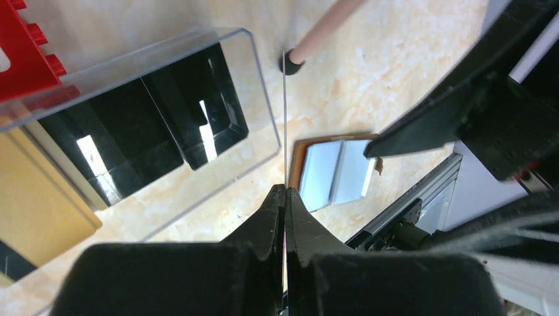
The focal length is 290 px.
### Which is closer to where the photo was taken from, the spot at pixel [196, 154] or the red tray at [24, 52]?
the red tray at [24, 52]

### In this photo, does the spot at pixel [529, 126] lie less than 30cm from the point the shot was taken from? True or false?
true

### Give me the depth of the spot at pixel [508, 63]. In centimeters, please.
around 15.0cm

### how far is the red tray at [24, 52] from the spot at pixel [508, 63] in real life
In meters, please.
around 0.252m

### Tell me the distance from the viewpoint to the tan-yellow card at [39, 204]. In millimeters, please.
around 164mm

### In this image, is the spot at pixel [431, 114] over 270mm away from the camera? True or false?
false

